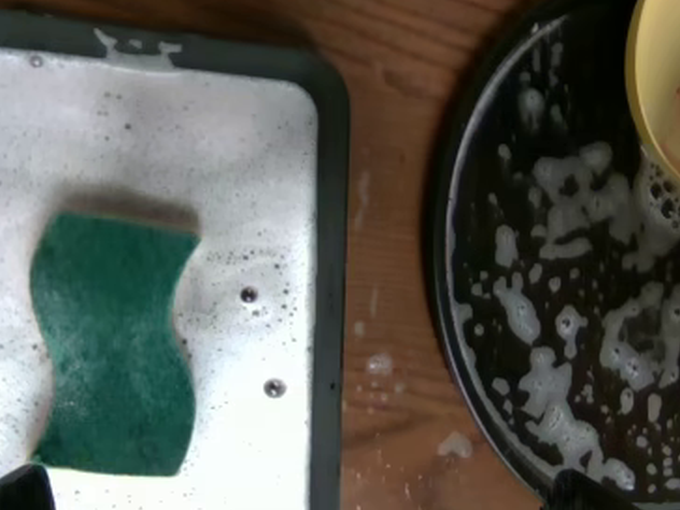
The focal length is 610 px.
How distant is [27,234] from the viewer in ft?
0.890

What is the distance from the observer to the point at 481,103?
1.171 feet

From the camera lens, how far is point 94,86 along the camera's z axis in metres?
0.285

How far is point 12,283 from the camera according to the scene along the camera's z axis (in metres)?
0.268

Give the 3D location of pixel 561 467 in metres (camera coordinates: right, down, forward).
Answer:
(0.133, 0.128, 0.366)

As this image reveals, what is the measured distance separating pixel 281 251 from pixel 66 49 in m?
0.140

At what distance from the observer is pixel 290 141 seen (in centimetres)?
31.8

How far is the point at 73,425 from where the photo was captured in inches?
10.08

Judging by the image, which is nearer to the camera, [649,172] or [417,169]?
[417,169]

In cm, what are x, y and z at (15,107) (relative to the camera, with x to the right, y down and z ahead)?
(-14.9, -6.8, 27.3)

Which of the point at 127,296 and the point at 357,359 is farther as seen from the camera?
the point at 357,359

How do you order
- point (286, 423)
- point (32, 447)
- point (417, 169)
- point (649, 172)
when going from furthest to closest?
point (649, 172) → point (417, 169) → point (286, 423) → point (32, 447)

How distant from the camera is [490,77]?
1.183 ft

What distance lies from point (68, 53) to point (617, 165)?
0.321 meters

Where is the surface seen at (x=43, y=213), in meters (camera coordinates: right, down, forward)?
(-0.138, -0.019, 0.274)

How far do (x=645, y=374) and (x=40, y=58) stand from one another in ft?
1.276

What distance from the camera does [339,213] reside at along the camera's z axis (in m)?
0.327

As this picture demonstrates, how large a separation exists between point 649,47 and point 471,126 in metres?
0.123

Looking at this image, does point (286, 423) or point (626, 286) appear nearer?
point (286, 423)

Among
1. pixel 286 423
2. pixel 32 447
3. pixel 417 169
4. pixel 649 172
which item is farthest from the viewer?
pixel 649 172

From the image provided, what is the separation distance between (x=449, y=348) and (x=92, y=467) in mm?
195

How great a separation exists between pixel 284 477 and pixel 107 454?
0.094m

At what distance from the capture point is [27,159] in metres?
0.273
